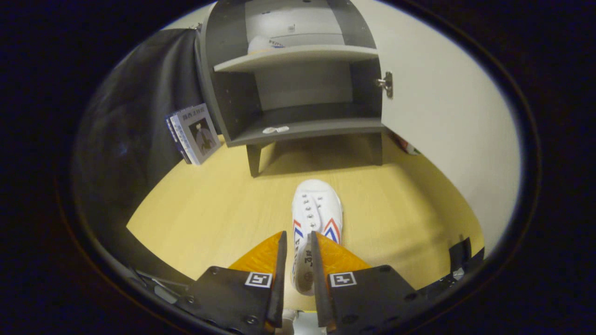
Query: How far off is the metal hinge @ [385, 83] from the light wooden tabletop @ [209, 209]?
a) 80.6 cm b) 48.4 cm
Result: b) 48.4 cm
Query: How far off is the open grey shoe cabinet @ [298, 83] from the book-like box @ [193, 132]?
a) 29.8 cm b) 43.7 cm
Result: b) 43.7 cm
Query: How far off is point [186, 208] from point [378, 77]?
a) 123.1 cm b) 60.0 cm c) 14.2 cm d) 29.2 cm
Result: b) 60.0 cm
Query: How far off is point [364, 170] from point [383, 182]?
a) 3.2 cm b) 6.1 cm c) 11.4 cm d) 21.5 cm
Result: b) 6.1 cm
